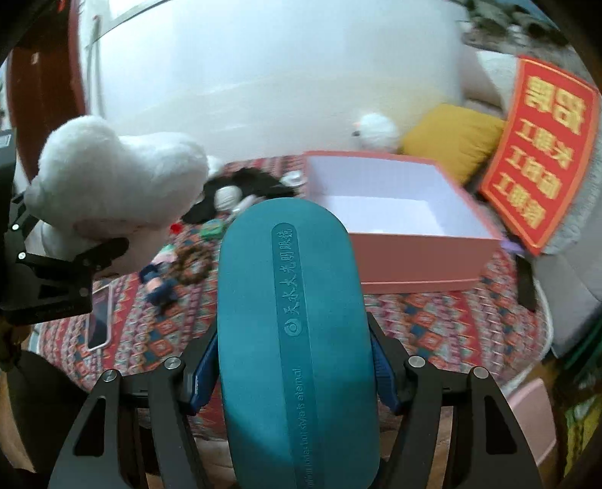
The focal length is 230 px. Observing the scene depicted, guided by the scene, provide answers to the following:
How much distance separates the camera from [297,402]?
75mm

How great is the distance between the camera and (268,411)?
0.07m

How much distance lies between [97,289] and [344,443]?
23.38 inches

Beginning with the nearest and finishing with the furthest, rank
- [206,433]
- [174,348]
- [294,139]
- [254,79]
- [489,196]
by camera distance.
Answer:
[206,433]
[174,348]
[489,196]
[254,79]
[294,139]

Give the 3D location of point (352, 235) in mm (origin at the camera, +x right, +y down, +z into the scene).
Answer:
(66, -11, 296)

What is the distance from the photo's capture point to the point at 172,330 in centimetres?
33.2

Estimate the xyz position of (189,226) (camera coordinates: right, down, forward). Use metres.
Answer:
(-0.278, -0.046, 0.544)

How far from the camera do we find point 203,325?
1.119ft

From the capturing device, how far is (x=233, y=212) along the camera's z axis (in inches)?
21.31

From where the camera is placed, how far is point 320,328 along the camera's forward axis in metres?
0.09

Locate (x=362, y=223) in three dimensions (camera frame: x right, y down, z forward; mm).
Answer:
(139, -47, 521)

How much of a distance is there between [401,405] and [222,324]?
0.08 meters

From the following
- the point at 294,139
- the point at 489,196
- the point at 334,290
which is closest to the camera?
the point at 334,290

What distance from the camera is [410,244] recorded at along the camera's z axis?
302 millimetres

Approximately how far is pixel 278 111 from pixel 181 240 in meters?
0.61

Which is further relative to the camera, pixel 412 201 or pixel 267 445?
pixel 412 201

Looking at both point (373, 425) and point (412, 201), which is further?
point (412, 201)

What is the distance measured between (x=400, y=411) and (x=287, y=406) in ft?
0.14

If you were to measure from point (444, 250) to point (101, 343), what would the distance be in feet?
2.02

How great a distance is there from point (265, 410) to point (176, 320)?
34.4 cm

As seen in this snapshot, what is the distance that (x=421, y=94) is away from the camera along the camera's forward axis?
728 millimetres

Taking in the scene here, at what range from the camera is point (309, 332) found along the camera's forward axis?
90 millimetres
